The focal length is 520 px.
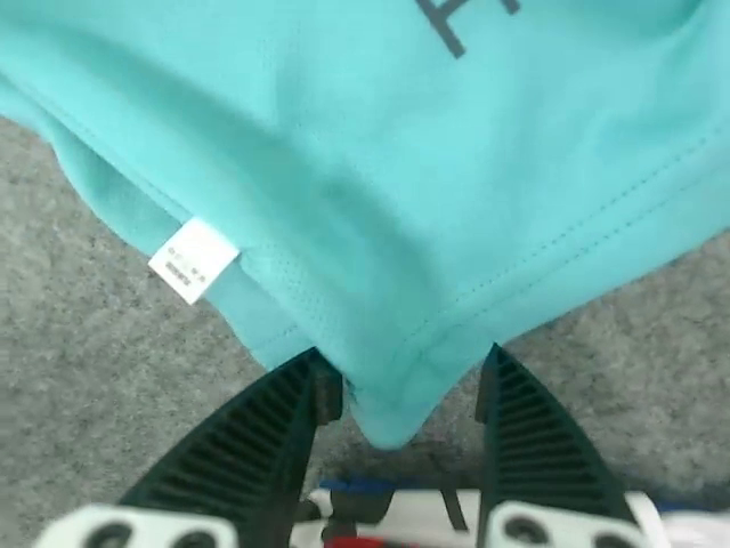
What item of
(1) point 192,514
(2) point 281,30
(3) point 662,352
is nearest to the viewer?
(1) point 192,514

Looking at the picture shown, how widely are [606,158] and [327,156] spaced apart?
6.9 centimetres

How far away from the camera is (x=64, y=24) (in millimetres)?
126

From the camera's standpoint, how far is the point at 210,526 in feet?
0.236

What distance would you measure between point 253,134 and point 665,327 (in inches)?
5.22

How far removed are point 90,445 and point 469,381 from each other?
0.144 metres

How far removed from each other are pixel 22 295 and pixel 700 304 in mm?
210

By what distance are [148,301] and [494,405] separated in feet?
0.376

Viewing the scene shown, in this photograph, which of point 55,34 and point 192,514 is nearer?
point 192,514

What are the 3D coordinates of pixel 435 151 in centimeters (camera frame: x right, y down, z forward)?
(1.9, -3.0, 13.2)

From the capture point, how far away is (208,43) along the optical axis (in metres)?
0.128

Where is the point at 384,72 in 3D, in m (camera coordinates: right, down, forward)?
(0.006, -0.048, 0.127)

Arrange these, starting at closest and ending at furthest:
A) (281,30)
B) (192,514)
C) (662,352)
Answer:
(192,514) < (281,30) < (662,352)

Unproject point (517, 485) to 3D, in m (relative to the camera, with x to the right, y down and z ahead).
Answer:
(0.025, 0.035, 0.083)

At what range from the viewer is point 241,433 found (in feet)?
0.317

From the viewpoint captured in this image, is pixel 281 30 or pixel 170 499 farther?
pixel 281 30

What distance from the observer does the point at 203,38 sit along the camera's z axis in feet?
0.417

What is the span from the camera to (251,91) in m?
0.130

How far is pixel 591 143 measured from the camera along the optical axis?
0.127 metres

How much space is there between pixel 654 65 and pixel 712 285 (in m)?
0.068

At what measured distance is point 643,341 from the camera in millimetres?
160

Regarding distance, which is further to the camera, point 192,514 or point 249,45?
point 249,45

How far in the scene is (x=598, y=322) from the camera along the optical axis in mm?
158
